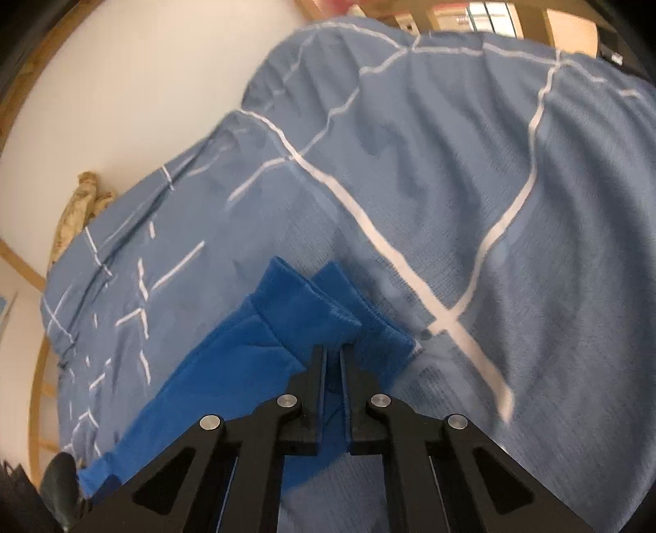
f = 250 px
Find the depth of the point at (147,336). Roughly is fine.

I'd say 29 cm.

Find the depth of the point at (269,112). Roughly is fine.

I'd say 44 cm.

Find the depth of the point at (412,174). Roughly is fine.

I'd say 18 cm.

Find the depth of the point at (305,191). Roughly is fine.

I'd say 23 cm.

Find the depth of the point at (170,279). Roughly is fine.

I'd say 31 cm.

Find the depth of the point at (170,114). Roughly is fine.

I'd say 64 cm.

